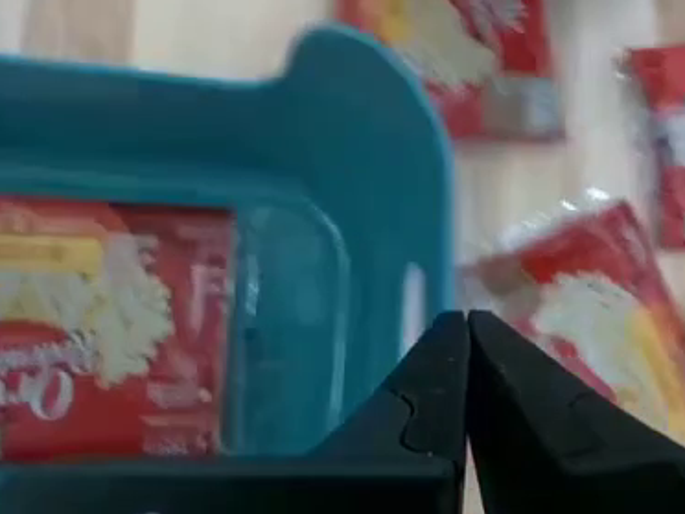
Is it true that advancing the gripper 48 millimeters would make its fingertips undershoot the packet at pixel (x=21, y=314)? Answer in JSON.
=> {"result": true}
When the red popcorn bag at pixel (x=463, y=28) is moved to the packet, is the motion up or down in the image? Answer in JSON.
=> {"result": "down"}
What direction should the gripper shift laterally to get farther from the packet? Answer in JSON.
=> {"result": "right"}
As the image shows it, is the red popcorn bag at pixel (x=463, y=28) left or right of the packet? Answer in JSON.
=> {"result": "right"}
